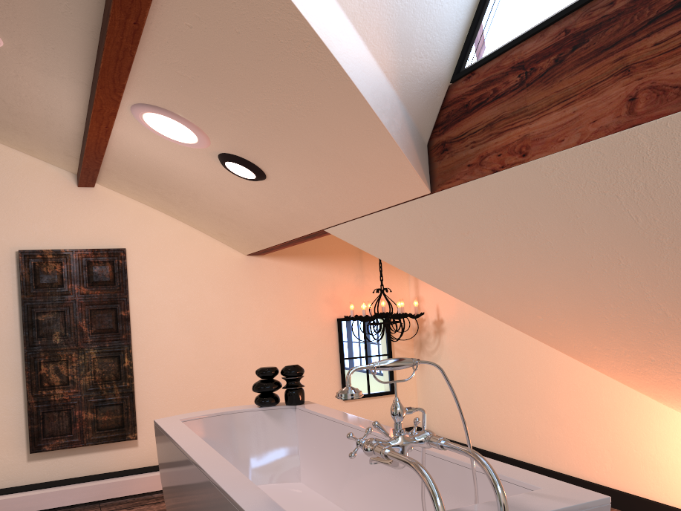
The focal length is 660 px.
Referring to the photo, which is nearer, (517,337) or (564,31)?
(564,31)

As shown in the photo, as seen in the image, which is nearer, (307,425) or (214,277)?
(307,425)

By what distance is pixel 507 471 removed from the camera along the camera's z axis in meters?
1.87

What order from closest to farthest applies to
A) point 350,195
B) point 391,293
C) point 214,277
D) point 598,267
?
point 598,267 → point 350,195 → point 214,277 → point 391,293

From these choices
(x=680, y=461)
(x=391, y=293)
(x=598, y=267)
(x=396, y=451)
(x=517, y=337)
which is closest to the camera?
(x=396, y=451)

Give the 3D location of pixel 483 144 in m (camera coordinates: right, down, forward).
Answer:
(0.47, -0.36, 2.18)

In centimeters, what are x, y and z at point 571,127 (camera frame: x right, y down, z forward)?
(63, -35, 181)

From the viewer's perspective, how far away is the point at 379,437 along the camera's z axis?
98.8 inches

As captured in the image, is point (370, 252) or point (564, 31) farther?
point (370, 252)

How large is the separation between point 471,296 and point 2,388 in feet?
10.1

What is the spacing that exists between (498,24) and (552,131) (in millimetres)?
501

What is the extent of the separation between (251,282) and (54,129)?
5.75 ft

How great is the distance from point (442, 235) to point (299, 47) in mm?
1008

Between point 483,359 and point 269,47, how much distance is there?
3031 millimetres

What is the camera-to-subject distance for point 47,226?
433cm

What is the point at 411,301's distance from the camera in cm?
533

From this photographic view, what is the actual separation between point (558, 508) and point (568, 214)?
2.88 ft

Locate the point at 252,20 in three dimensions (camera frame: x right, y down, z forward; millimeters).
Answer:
(-247, -657, 1883)

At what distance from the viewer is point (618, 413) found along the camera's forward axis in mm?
3383

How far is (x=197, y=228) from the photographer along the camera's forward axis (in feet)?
15.3

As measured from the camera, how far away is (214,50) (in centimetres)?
213

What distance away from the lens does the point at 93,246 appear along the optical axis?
4.42 meters

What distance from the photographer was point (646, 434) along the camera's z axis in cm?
322
